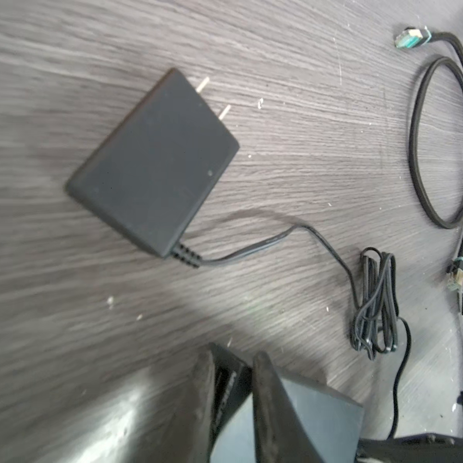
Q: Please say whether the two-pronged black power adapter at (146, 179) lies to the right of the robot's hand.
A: No.
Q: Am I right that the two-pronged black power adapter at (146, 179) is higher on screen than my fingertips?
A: Yes.
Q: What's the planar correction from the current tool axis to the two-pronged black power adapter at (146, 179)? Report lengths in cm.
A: Left: 2.4 centimeters and up: 6.4 centimeters.
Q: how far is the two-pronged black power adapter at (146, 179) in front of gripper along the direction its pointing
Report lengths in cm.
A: 1.3 centimeters.
